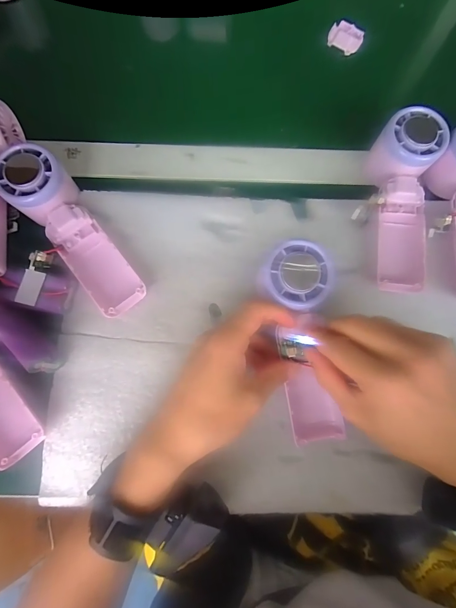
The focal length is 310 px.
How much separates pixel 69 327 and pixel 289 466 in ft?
0.746

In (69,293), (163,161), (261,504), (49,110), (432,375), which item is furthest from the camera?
(49,110)

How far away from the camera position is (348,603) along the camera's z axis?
242 millimetres

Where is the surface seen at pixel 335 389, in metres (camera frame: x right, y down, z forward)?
(0.077, 0.061, 0.225)

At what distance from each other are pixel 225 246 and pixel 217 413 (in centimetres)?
16.0

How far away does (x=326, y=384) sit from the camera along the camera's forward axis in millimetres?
230

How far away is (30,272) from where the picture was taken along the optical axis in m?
0.275

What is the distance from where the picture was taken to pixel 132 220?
0.302 metres

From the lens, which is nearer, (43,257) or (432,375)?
(432,375)

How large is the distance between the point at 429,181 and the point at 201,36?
35.2 cm

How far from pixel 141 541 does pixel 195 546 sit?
0.037 meters

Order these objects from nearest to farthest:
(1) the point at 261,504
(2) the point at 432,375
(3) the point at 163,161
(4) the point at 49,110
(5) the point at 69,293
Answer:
(2) the point at 432,375 → (1) the point at 261,504 → (5) the point at 69,293 → (3) the point at 163,161 → (4) the point at 49,110

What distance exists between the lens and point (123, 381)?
272 mm

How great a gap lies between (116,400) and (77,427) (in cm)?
3.8

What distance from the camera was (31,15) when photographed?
0.404 meters

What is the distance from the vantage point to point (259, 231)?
1.002ft

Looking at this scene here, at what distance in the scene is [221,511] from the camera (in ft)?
0.750

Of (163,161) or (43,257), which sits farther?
(163,161)

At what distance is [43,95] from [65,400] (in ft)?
1.455

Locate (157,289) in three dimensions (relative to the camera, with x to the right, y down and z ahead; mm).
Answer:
(-66, -13, 290)

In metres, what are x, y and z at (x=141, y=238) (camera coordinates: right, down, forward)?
(-0.082, -0.062, 0.297)

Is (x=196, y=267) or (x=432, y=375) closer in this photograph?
(x=432, y=375)

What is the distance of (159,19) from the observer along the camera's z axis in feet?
1.373
